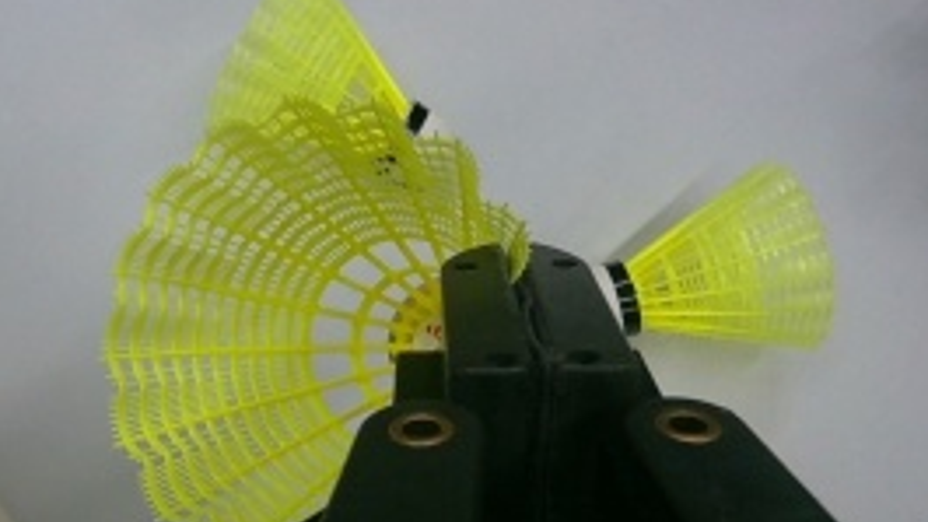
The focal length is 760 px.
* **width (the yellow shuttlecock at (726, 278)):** 2.1 inches.
